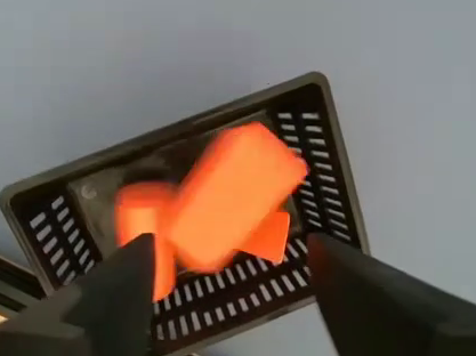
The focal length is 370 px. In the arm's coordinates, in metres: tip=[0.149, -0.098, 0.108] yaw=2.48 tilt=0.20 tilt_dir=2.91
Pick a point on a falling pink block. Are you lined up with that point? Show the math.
Falling pink block: at (230, 197)
Spot straight below the gripper: (200, 195)
Error right in the image ≈ 0.013 m
Error up in the image ≈ -0.002 m
Image right, in the arm's axes = (cos(yaw), sin(yaw)) = (cos(2.48), sin(2.48)) = (-0.789, 0.614)
Image up, in the arm's axes = (-sin(yaw), cos(yaw)) = (-0.614, -0.789)
Move = error right × image right + error up × image up = 0.013 × (-0.789, 0.614) + (-0.002) × (-0.614, -0.789) = (-0.009, 0.010) m
Target = tip + move = (0.149, -0.098) + (-0.009, 0.010) = (0.140, -0.088) m
Length of the move = √((-0.009)² + 0.010²) = 0.013 m
Lined up (within 0.02 m)? 0.013 < 0.02, so yes
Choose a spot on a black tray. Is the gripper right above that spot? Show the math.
Black tray: at (332, 180)
Spot straight below the gripper: (200, 195)
Error right in the image ≈ 0.072 m
Error up in the image ≈ -0.001 m
Image right, in the arm's axes = (cos(yaw), sin(yaw)) = (cos(2.48), sin(2.48)) = (-0.789, 0.614)
Image up, in the arm's axes = (-sin(yaw), cos(yaw)) = (-0.614, -0.789)
Move = error right × image right + error up × image up = 0.072 × (-0.789, 0.614) + (-0.001) × (-0.614, -0.789) = (-0.056, 0.045) m
Target = tip + move = (0.149, -0.098) + (-0.056, 0.045) = (0.093, -0.053) m
Length of the move = √((-0.056)² + 0.045²) = 0.072 m
Lined up (within 0.02 m)? 0.072 ≥ 0.02, so no
